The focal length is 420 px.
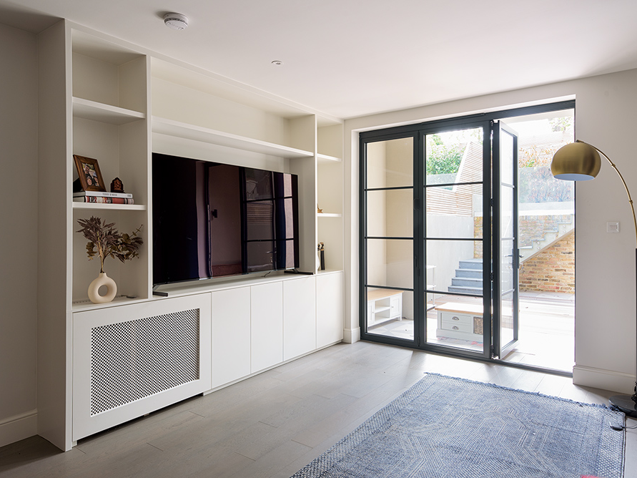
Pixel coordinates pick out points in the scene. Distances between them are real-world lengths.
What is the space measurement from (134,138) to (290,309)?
1992 mm

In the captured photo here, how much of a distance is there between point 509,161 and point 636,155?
1.14 meters

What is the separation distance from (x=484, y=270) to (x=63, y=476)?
3574mm

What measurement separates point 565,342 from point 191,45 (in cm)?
475

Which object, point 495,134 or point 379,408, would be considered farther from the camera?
point 495,134

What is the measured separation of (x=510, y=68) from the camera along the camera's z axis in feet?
10.5

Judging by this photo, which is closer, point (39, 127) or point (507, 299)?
point (39, 127)

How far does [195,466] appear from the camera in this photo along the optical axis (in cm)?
225

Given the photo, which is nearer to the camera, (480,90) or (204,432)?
(204,432)

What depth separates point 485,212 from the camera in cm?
404

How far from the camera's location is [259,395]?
127 inches

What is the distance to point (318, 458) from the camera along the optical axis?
231cm

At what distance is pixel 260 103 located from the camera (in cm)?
397

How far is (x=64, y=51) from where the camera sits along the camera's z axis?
2487mm

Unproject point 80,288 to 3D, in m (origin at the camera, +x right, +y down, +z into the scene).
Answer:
(-1.59, 0.33, 2.85)

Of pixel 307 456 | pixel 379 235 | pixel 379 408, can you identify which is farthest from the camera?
pixel 379 235

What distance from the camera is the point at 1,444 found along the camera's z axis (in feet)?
8.25

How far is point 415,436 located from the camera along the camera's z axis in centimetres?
255

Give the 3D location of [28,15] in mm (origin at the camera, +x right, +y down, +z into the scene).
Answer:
(-1666, -1284, 2449)

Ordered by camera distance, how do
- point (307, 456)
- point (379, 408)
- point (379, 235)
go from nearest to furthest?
point (307, 456), point (379, 408), point (379, 235)

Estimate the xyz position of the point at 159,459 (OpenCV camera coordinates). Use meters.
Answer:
(-0.87, 1.21, 2.33)

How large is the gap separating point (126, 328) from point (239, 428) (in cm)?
97

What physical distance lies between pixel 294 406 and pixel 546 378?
216cm
